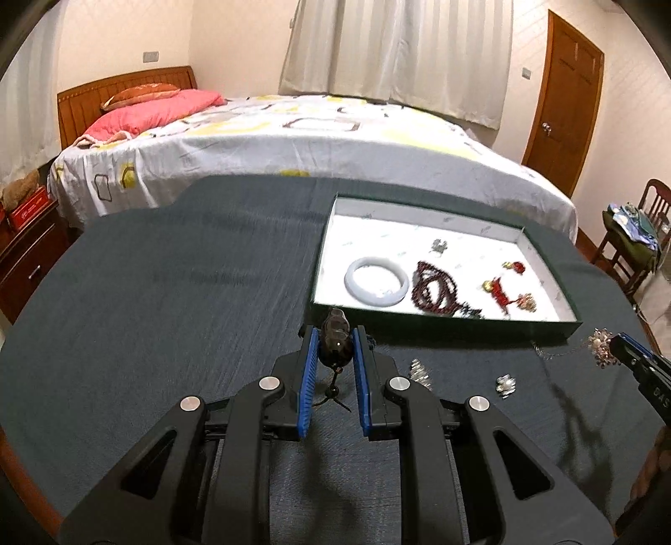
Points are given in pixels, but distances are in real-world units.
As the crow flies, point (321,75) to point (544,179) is 63 in.
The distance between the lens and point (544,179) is 25 in.
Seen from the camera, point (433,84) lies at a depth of 54 in.
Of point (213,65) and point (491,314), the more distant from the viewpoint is point (213,65).
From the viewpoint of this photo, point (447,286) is 11 in away.
